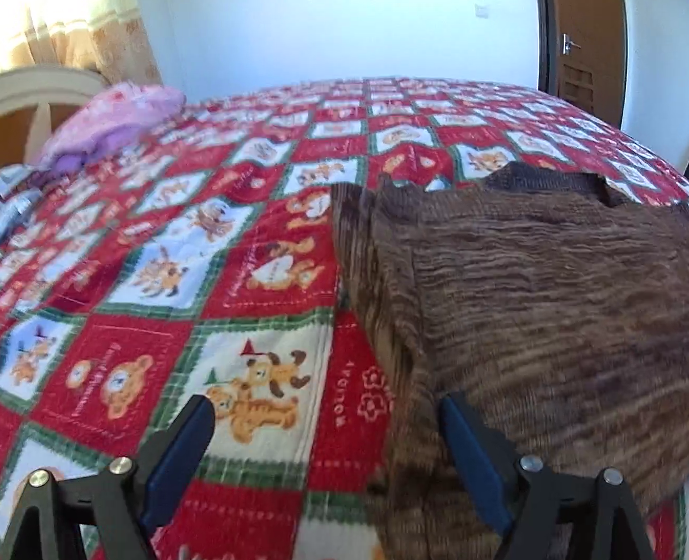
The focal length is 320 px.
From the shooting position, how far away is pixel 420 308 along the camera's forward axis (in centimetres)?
14.9

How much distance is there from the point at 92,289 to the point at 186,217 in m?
0.11

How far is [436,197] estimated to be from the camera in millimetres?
229

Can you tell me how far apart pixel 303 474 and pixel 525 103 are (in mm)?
891

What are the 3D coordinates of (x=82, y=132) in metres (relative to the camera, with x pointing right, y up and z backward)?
(-0.789, 0.487, -0.667)

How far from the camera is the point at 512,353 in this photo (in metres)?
0.12

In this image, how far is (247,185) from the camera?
0.33 m

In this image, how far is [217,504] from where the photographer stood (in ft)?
0.32

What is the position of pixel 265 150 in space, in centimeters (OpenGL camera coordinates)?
(-10.6, 18.1, -40.9)

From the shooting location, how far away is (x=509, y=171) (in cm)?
24.0

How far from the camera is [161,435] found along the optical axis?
73 mm

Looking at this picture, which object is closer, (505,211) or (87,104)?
(505,211)

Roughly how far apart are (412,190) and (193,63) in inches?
90.08

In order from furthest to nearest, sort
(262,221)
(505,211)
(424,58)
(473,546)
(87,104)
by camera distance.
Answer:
(424,58)
(87,104)
(262,221)
(505,211)
(473,546)

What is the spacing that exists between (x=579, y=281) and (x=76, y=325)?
1.106 feet

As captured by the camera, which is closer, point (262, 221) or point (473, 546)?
point (473, 546)

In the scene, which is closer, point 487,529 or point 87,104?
point 487,529

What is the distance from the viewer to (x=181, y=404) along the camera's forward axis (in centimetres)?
13.3

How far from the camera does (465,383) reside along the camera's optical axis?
0.387 feet

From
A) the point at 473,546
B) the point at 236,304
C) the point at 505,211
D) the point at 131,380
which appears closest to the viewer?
the point at 473,546

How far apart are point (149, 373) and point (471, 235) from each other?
0.20m

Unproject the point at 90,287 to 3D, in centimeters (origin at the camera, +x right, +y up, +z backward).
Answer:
(-20.3, -0.1, -19.9)

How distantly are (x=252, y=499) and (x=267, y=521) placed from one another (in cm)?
1.1
